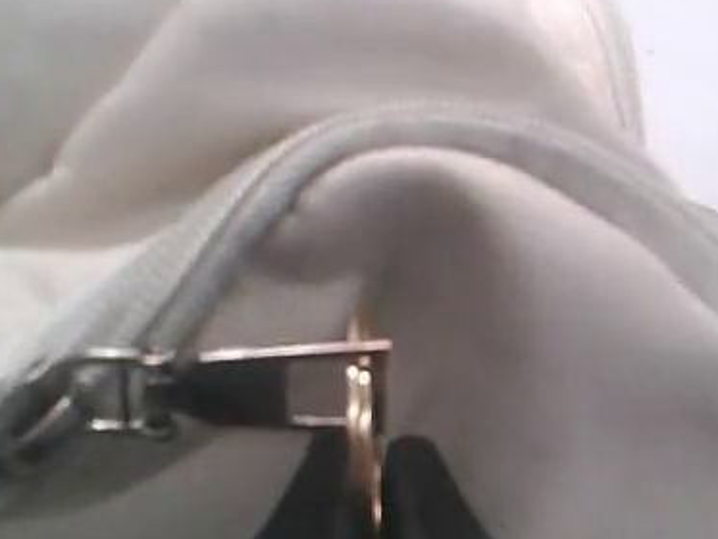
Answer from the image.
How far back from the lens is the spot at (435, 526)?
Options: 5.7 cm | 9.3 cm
9.3 cm
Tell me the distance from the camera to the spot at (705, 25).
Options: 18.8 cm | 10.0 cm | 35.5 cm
35.5 cm
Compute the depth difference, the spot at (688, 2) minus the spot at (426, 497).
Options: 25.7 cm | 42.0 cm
25.7 cm
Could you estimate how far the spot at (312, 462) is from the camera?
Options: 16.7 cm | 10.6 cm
10.6 cm
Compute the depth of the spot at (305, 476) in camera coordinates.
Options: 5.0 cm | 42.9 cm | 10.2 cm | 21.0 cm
10.2 cm
